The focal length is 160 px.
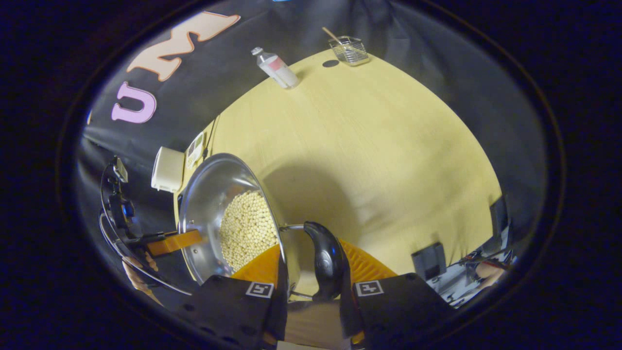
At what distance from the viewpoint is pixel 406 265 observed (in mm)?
183

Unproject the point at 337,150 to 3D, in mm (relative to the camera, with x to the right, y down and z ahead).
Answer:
(49, -60, 286)

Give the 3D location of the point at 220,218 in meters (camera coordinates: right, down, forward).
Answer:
(-0.176, 0.085, 0.256)

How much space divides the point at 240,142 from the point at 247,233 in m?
0.322

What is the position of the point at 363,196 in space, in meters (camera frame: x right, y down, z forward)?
(0.085, 0.033, 0.246)

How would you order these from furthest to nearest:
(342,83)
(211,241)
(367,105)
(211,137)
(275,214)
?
(211,137), (342,83), (367,105), (211,241), (275,214)

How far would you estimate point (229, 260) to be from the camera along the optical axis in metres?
0.224

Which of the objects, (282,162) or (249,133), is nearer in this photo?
(282,162)

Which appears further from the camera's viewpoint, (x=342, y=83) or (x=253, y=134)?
(x=253, y=134)

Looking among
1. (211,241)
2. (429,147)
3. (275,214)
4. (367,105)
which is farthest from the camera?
(367,105)

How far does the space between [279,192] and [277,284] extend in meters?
0.257

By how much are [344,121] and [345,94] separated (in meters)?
0.094

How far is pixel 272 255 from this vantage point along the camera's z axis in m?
0.112

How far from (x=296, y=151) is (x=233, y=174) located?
14.9 cm

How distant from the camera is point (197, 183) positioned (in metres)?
0.226

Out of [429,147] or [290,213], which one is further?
[290,213]

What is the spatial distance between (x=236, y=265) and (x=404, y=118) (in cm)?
43.7

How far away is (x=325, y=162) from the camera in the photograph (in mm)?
292

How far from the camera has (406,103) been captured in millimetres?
243

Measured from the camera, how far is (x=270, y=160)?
35.4 cm

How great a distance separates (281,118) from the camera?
0.375 metres

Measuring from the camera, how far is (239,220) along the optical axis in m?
0.234

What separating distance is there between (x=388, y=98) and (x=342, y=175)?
0.719ft
